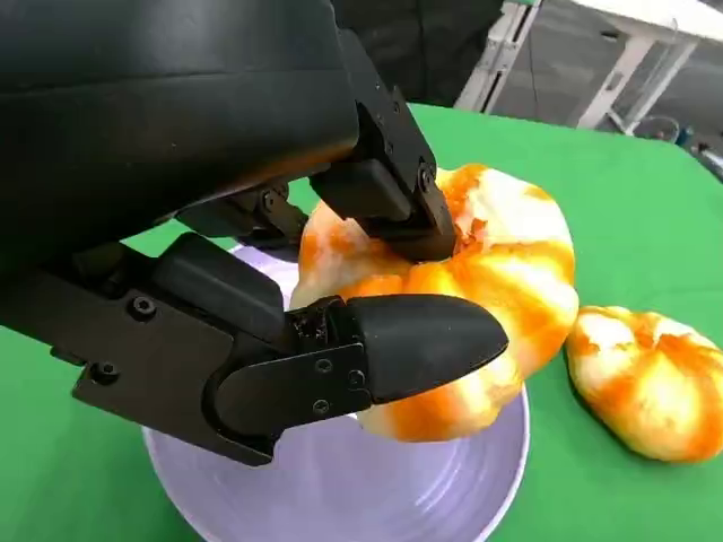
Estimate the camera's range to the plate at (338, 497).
Approximately 20.5 cm.
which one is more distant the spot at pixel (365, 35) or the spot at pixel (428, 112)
The spot at pixel (365, 35), it's more distant.
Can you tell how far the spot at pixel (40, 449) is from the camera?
Close to 19.6 cm.
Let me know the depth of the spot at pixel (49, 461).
19.4 cm, roughly.
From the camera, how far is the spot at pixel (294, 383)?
9.1 cm.
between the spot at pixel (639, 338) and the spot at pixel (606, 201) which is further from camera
The spot at pixel (606, 201) is the farther one.
